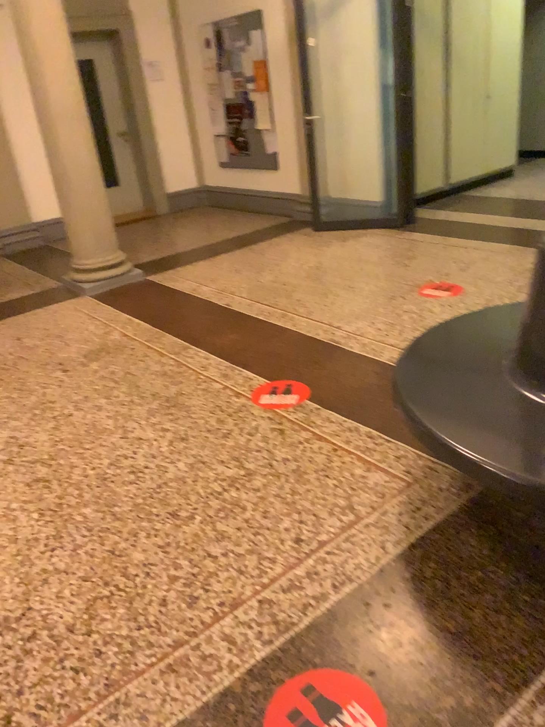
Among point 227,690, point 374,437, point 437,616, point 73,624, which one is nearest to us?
point 227,690

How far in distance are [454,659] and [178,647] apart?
0.75 m

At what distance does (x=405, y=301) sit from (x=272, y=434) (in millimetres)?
1753

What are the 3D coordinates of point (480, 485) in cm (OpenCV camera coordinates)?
(72, 45, 209)

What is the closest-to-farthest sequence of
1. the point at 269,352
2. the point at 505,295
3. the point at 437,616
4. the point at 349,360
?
the point at 437,616, the point at 349,360, the point at 269,352, the point at 505,295

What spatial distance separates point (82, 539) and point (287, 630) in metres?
0.85

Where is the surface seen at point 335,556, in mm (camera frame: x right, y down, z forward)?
(207, 651, 1955)

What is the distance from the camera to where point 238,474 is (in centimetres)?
244

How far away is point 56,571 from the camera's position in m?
2.03

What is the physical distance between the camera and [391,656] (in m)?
1.60

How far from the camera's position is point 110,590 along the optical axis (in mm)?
1918

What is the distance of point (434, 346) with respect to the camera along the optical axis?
2283 mm

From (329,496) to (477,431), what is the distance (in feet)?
2.29

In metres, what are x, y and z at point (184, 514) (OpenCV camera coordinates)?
(-0.32, 0.59, 2.23)

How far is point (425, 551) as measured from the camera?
193 centimetres

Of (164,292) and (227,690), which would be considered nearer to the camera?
(227,690)

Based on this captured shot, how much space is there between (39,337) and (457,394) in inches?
123

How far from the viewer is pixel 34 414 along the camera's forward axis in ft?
10.2

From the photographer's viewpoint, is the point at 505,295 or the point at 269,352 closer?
the point at 269,352

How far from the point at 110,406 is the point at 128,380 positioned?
293 mm

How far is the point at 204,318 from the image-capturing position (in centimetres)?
416

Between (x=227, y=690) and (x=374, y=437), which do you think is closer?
(x=227, y=690)

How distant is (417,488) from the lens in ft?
7.27
